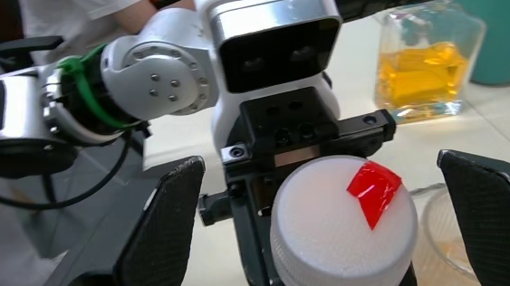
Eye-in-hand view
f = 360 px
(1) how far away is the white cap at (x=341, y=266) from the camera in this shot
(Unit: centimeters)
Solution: It's about 8.4 centimeters away.
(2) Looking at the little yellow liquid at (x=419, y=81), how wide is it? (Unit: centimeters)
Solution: It's about 9.7 centimeters across.
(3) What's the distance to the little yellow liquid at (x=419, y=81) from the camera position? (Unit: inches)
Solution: Around 15.7 inches.
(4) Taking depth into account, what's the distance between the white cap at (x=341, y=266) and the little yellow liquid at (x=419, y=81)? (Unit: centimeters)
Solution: It's about 35.6 centimeters.
